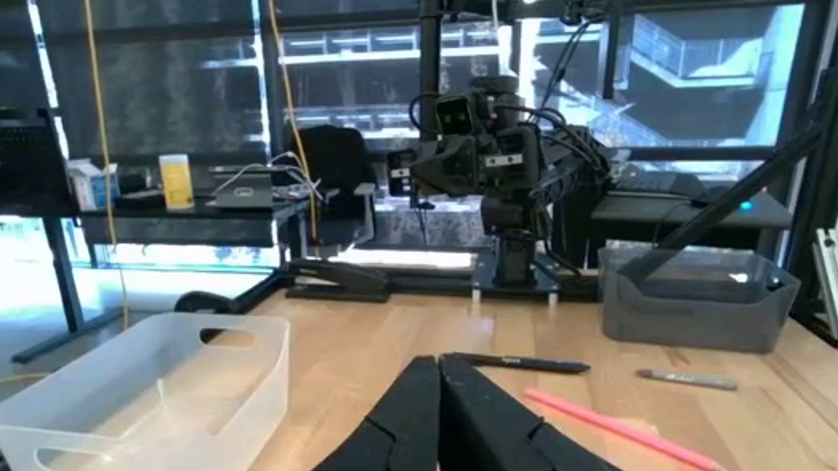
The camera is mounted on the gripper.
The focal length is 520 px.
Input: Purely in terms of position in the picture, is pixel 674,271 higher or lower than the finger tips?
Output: higher
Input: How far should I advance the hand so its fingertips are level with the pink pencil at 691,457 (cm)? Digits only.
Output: 23.1
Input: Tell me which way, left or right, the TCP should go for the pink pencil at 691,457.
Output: right
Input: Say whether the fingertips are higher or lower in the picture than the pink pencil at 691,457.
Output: higher
